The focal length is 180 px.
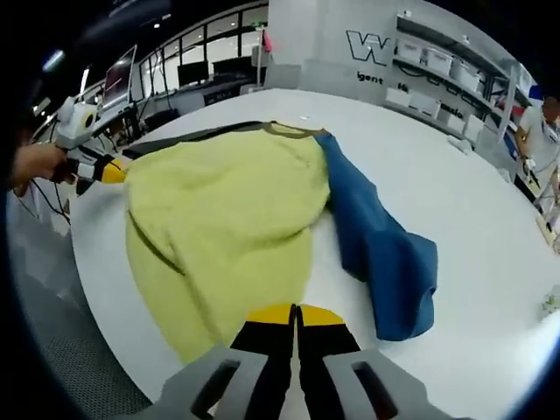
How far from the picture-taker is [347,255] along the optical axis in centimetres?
15.4

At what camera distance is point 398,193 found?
0.759 ft

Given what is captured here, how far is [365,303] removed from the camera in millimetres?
129

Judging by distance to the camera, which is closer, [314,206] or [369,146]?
[314,206]

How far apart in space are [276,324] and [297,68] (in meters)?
2.544

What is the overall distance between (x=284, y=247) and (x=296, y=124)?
344 millimetres

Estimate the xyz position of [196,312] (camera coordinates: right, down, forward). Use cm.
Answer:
(-7.3, 7.3, 11.7)

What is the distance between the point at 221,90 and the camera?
5.749ft

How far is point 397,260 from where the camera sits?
0.394 ft

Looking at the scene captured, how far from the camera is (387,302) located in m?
0.106

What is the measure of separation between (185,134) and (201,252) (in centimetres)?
39.0

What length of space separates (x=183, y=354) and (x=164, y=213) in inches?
5.96

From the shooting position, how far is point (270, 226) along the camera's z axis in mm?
176

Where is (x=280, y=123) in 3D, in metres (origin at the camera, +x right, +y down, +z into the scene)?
(-0.024, -0.219, 0.386)

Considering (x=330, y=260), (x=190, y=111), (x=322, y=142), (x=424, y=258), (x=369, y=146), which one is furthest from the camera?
(x=190, y=111)

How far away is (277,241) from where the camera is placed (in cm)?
17.0

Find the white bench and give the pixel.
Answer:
(455, 192)

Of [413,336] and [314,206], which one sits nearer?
[413,336]
